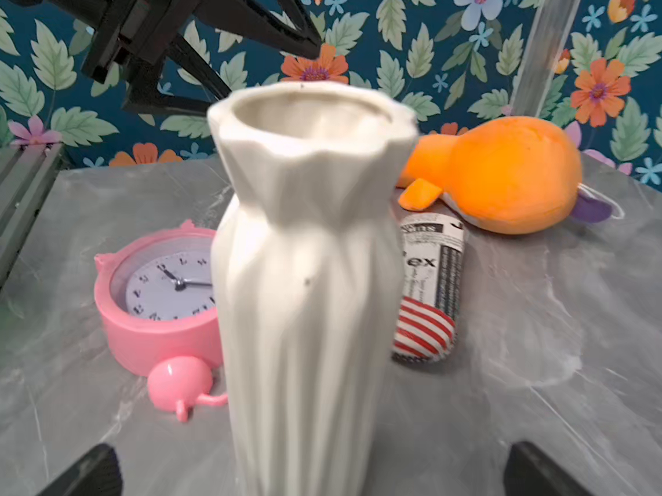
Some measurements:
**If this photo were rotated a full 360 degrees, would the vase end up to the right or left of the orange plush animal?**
left

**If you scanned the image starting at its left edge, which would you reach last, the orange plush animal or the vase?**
the orange plush animal

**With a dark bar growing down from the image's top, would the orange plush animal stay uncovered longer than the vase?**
no

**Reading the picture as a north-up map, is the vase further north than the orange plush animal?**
no

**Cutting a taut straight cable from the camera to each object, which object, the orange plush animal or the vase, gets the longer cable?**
the orange plush animal

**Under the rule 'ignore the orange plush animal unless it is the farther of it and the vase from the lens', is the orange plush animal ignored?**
no

